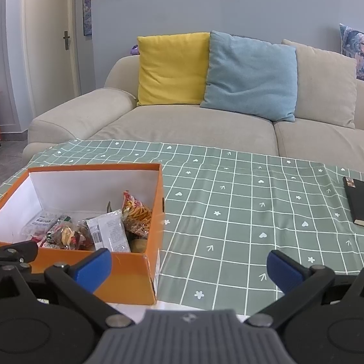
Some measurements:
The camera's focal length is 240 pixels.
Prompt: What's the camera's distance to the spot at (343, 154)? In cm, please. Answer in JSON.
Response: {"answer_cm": 72.6}

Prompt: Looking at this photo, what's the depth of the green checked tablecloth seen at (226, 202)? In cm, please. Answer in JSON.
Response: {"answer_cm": 52.9}

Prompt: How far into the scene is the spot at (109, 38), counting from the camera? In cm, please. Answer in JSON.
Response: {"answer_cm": 144.3}

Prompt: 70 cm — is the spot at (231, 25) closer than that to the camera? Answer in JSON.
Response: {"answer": false}

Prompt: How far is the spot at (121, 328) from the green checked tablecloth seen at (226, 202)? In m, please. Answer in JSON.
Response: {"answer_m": 0.491}

